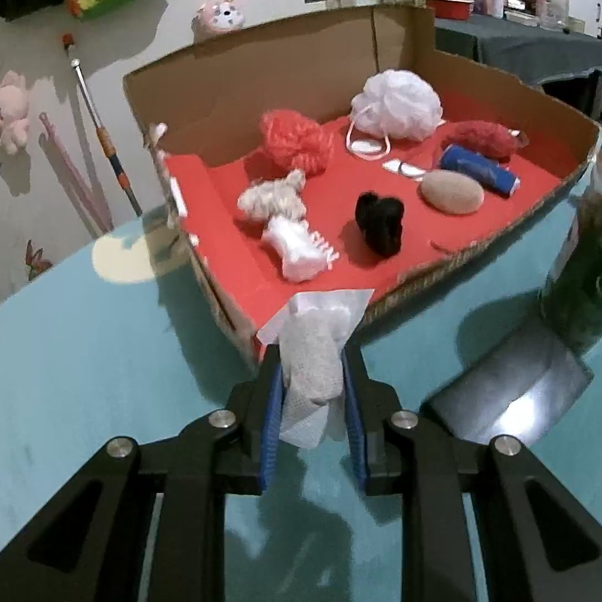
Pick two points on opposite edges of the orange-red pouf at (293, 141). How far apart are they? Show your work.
Actual size ≈ 6.6 cm
Edges: (261, 135), (333, 150)
Size in the image = sqrt((333 - 261)^2 + (150 - 135)^2) = 74 px
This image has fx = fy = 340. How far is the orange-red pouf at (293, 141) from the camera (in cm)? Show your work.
Distance = focal length * actual size / size in the image = 340 * 6.6 / 74 = 30.3 cm
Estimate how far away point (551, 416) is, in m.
0.092
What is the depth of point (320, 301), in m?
0.125
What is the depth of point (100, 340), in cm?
22.2
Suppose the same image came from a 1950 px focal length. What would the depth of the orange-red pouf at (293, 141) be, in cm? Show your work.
Distance = focal length * actual size / size in the image = 1950 * 6.6 / 74 = 173.9 cm
